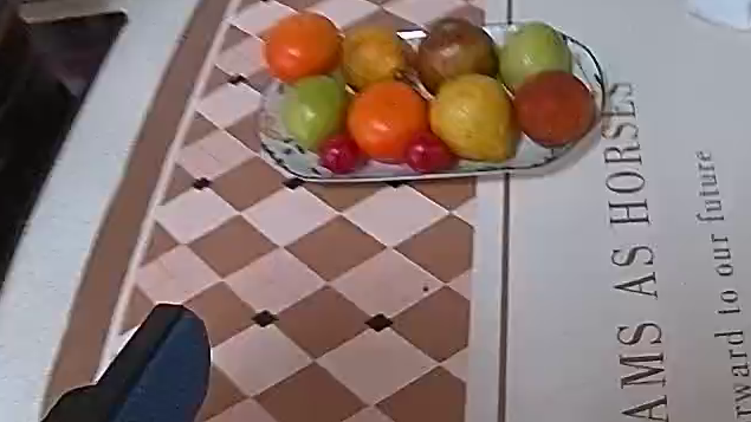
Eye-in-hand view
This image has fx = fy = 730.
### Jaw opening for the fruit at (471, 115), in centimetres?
Looks like 5.9 cm.

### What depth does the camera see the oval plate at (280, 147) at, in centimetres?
It's about 56.3 cm away.

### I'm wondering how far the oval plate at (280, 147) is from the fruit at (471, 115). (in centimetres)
It comes to 16.1 cm.

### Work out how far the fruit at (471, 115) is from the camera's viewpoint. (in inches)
Depth: 20.3 in.

